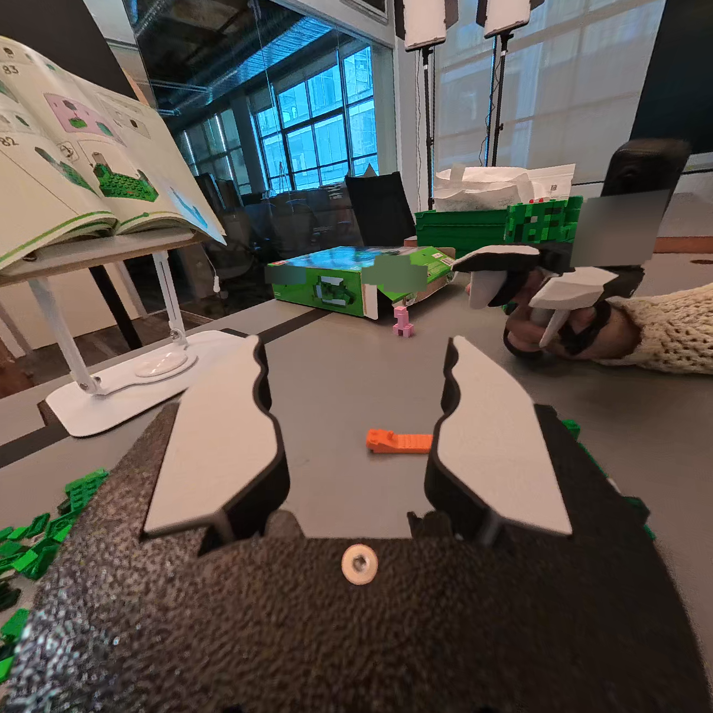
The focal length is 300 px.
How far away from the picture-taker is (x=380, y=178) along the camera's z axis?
151.3 centimetres

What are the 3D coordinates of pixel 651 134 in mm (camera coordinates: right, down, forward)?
(1885, -1418, 1912)

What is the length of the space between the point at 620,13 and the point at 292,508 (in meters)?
4.625

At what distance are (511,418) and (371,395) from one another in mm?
223

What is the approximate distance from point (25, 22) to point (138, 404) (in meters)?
0.389

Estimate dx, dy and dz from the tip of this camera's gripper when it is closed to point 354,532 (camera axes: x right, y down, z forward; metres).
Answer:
(-0.002, 0.115, 0.037)

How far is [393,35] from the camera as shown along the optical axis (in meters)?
3.408

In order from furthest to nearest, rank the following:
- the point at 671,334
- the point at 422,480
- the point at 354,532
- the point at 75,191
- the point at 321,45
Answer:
the point at 321,45 > the point at 671,334 > the point at 75,191 > the point at 422,480 > the point at 354,532

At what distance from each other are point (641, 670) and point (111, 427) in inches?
15.31

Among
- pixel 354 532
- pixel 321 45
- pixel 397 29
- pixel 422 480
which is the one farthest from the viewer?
pixel 321 45

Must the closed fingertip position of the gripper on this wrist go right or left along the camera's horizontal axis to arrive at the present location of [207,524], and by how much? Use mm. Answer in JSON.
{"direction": "left", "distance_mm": 30}

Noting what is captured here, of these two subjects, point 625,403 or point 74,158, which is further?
point 74,158

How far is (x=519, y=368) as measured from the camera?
12.46 inches

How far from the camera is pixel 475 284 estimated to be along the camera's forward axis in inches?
10.87

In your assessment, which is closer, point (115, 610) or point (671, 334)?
point (115, 610)

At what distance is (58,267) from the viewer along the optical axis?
26.7cm

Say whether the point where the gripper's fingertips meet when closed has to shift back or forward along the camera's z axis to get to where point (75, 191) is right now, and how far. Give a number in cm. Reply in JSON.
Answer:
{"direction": "forward", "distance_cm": 9.8}

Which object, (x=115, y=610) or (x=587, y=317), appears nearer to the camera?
(x=115, y=610)

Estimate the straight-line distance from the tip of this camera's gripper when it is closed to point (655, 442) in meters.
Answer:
0.236

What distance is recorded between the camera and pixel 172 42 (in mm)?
3712

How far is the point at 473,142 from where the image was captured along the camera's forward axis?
3.702 m

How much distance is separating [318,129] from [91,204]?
5.632 m

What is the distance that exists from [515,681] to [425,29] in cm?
226.9

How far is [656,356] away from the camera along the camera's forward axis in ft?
0.904

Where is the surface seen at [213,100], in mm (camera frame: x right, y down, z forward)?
(-2247, -4035, 4707)

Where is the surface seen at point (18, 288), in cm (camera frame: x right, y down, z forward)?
(-292.0, -58.6, 258.6)

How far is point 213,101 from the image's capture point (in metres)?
4.752
